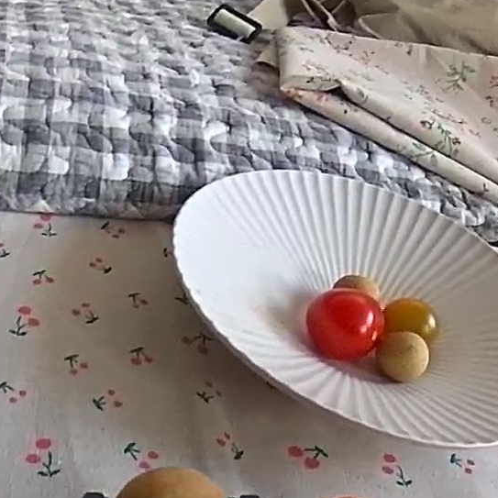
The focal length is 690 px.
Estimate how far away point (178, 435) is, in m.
0.284
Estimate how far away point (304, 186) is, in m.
0.400
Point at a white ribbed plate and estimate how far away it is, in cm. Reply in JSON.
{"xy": [260, 244], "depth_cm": 36.9}
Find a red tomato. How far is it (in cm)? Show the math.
Location: (347, 323)
Edge pixels: (306, 322), (383, 327)
Apparent size = √((383 - 306)² + (327 - 322)²) = 77 px
Actual size ≈ 3.8 cm
Depth = focal length × actual size / apparent size = 690 × 3.8 / 77 = 34.1 cm
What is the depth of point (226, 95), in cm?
44.4
